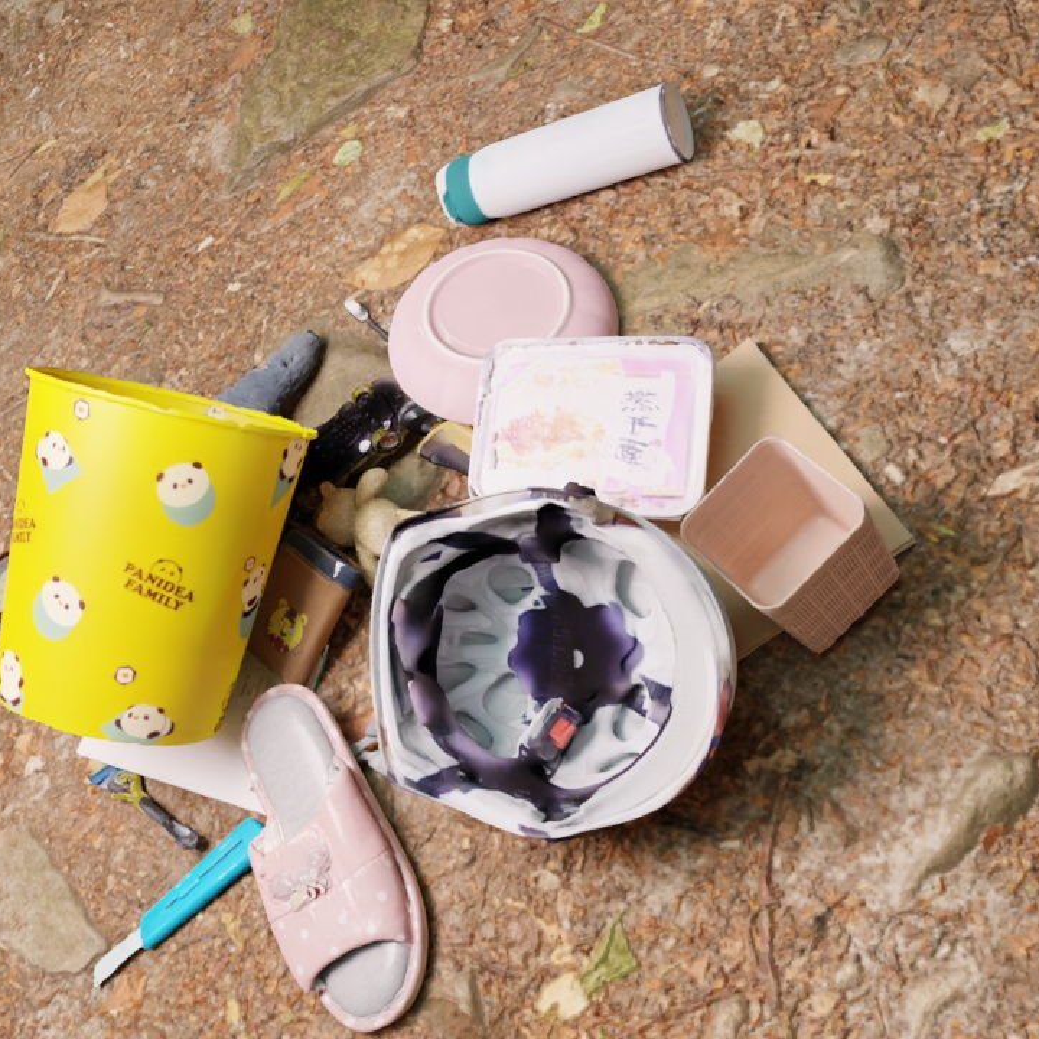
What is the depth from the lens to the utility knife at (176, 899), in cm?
106.8
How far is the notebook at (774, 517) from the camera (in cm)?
95.3
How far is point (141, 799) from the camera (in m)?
1.111
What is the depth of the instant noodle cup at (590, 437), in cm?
97.7
